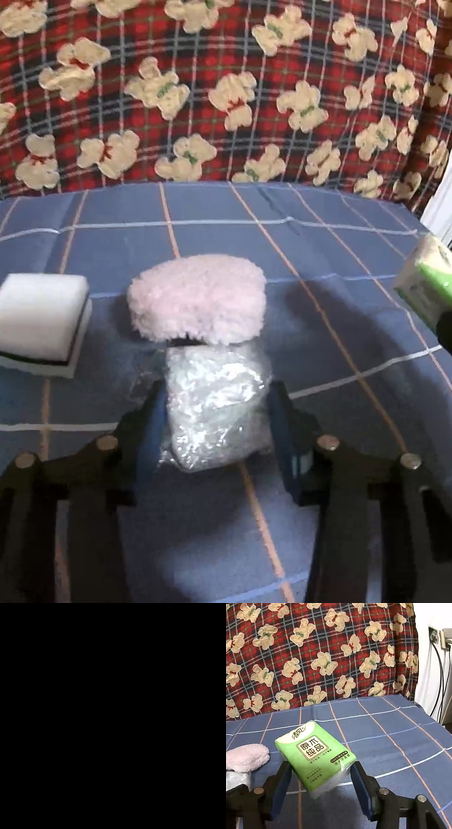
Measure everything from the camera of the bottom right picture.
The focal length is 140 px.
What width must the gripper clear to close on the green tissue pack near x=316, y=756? 4.8 cm
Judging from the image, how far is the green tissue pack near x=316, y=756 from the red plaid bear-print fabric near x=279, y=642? 34.8 cm
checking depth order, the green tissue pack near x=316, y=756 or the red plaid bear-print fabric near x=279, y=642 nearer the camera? The green tissue pack
